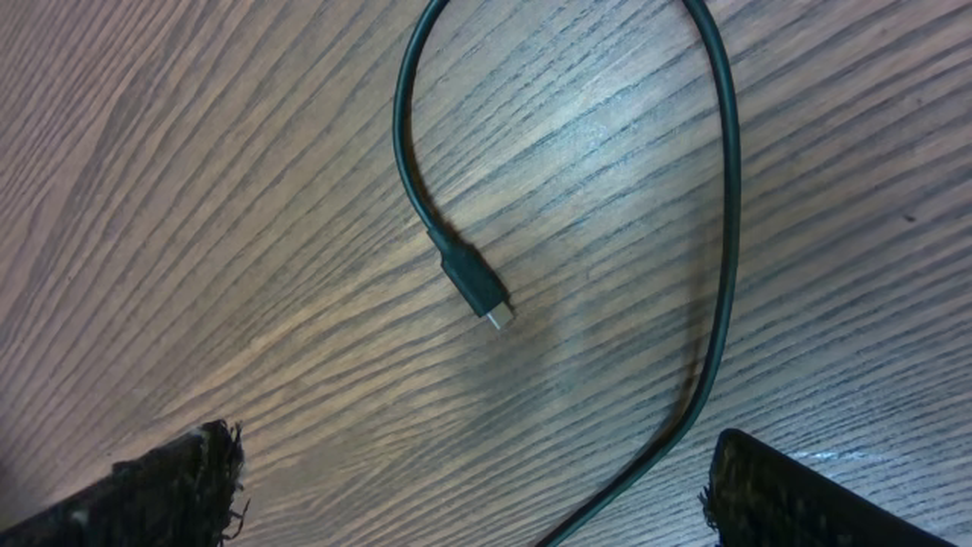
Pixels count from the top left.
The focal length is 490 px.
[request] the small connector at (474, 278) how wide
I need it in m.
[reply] 0.013
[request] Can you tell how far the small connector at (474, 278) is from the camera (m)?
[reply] 0.169
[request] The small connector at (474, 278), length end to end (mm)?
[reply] 38
